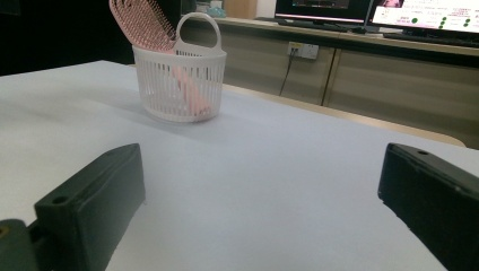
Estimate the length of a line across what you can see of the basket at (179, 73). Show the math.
True size ~ 12.2 cm
Opposite edges: (138, 75), (224, 62)
Apparent size = sqrt((224 - 138)**2 + (75 - 62)**2) = 87 px
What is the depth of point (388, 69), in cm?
130.4
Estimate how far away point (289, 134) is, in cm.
34.1
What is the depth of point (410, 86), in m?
1.288
